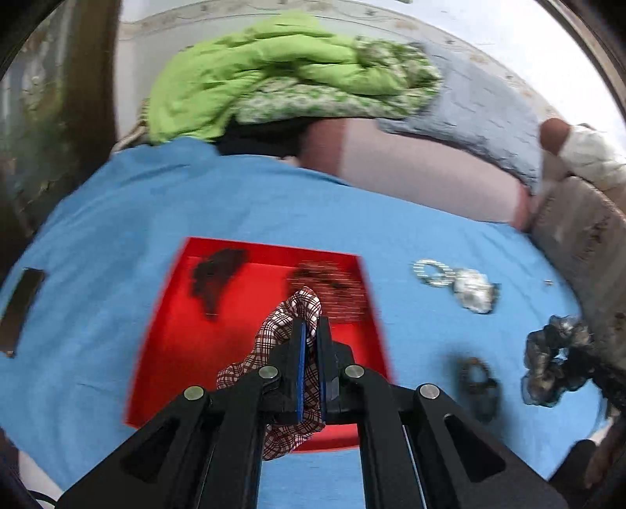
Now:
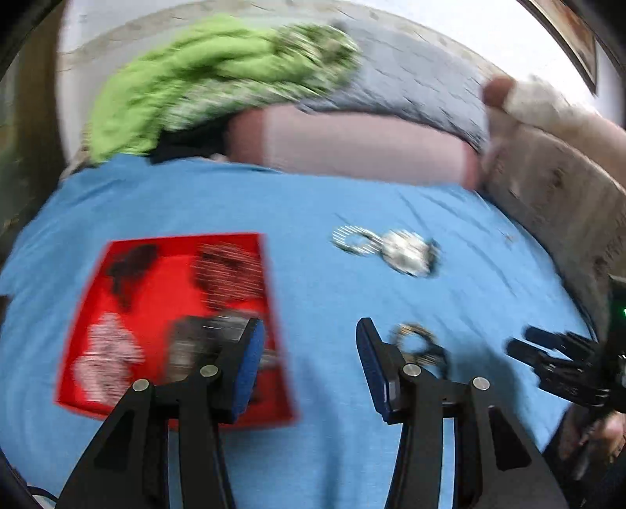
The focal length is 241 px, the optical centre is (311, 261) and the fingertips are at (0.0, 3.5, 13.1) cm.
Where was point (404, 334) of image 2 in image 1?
[470, 366]
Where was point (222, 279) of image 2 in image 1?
[325, 299]
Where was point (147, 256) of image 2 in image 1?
[236, 261]
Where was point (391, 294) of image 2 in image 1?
[460, 328]
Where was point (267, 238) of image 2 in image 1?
[364, 261]
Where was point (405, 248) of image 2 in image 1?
[474, 287]
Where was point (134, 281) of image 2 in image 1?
[220, 287]
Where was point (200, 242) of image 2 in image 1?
[300, 256]
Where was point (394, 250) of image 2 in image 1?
[465, 289]
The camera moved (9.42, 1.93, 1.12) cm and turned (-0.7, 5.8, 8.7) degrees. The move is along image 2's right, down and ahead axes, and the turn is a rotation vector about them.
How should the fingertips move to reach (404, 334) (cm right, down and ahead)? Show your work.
Match in image 1: (470, 366)
Lens distortion: too large to triangulate
Depth by eye ≈ 26.2 cm
Right of the camera ≈ 11.2 cm
Down from the camera ≈ 8.8 cm
Offset = (right, down, depth) - fingertips = (11.2, 8.8, 26.2) - (0.0, 3.5, 13.1) = (11.2, 5.3, 13.1) cm
Would the fingertips close on that exact spot? no
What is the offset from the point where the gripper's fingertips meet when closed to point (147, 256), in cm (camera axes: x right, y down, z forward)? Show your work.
Match in image 1: (236, 261)
Lens distortion: too large to triangulate
Depth by eye ≈ 26.1 cm
Right of the camera ≈ -21.4 cm
Down from the camera ≈ -0.6 cm
Offset = (right, down, depth) - fingertips = (-21.4, -0.6, 26.1) - (0.0, 3.5, 13.1) = (-21.4, -4.1, 13.0) cm
Would the fingertips close on that exact spot? no
